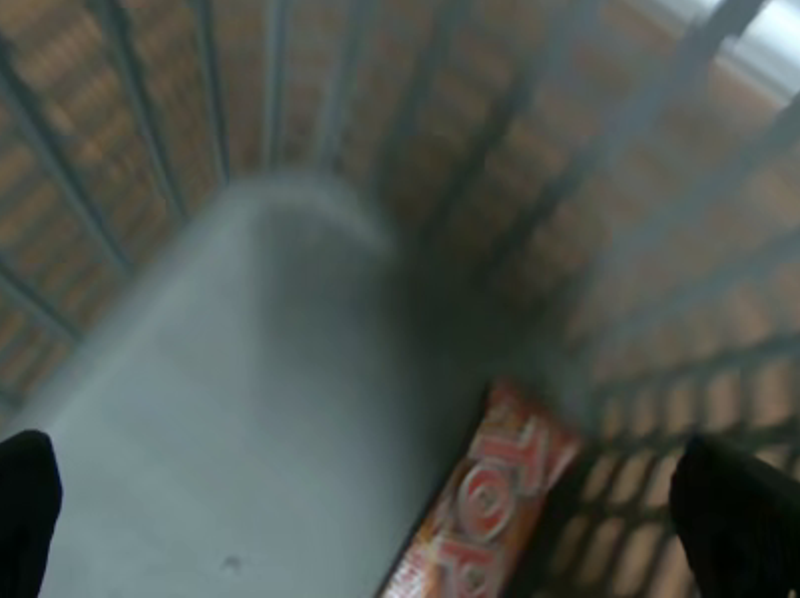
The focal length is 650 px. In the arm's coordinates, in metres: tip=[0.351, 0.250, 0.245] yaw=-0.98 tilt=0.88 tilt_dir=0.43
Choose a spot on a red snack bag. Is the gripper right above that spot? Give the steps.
Red snack bag: at (457, 565)
Going straight down, the gripper lands at: (266, 503)
Offset right in the picture ≈ 0.083 m
Offset up in the picture ≈ -0.025 m
Picture right, in the arm's axes = (cos(yaw), sin(yaw)) = (cos(-0.98), sin(-0.98)) = (0.557, -0.830)
Picture up, in the arm's axes = (-sin(yaw), cos(yaw)) = (0.830, 0.557)
Move = offset right × picture right + offset up × picture up = 0.083 × (0.557, -0.830) + (-0.025) × (0.830, 0.557) = (0.025, -0.083) m
Goal = tip + move = (0.351, 0.250) + (0.025, -0.083) = (0.376, 0.167) m
Distance to move = √(0.025² + (-0.083)²) = 0.087 m
Lined up (within 0.02 m)? 0.087 ≥ 0.02, so no
